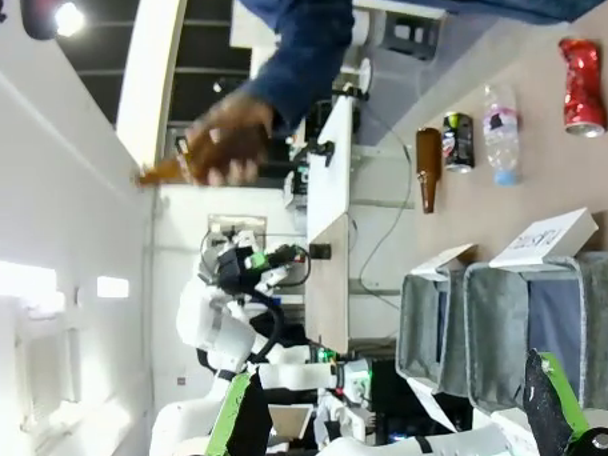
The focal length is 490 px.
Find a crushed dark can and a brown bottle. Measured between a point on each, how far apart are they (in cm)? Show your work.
Crushed dark can: at (459, 148), depth ≈ 90.4 cm
Brown bottle: at (430, 144), depth ≈ 106.4 cm
Offset in the image plane ≈ 6.0 cm
Depth offset = 106.4 − 90.4 = 16.0 cm
Straight-line distance = √(offset in the image plane² + depth offset²) = √(6.0² + 16.0²) = 17.1 cm
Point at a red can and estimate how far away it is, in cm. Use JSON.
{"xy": [586, 119], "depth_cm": 54.5}
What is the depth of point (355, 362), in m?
2.095
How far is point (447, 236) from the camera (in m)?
1.035
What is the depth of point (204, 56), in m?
5.947
